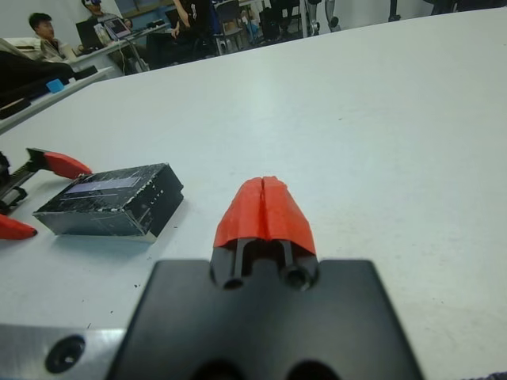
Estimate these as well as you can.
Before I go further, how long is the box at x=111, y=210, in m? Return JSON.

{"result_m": 0.121}

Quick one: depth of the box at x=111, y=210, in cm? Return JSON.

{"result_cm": 15.3}

